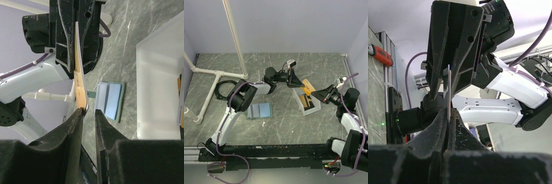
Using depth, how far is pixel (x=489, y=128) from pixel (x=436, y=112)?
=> Roughly 246.5cm.
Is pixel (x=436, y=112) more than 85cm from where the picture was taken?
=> No.
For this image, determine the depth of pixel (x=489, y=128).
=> Roughly 282.5cm.
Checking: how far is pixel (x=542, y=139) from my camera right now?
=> Roughly 271.4cm.
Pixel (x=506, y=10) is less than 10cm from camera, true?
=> No.
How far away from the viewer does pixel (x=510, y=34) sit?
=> Roughly 34.6cm.
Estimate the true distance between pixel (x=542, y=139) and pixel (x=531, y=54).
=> Roughly 221.6cm.
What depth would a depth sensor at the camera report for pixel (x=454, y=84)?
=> Roughly 22.2cm.
